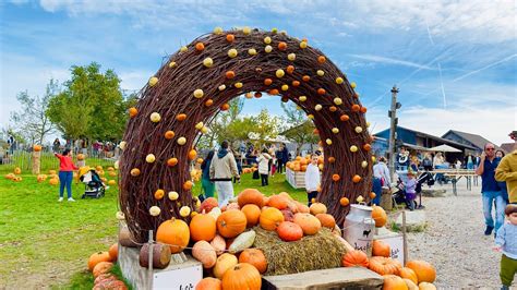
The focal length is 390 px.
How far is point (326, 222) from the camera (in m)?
4.465
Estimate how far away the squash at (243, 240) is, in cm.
387.7
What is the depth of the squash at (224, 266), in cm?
370.3
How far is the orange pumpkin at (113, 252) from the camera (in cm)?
496.1
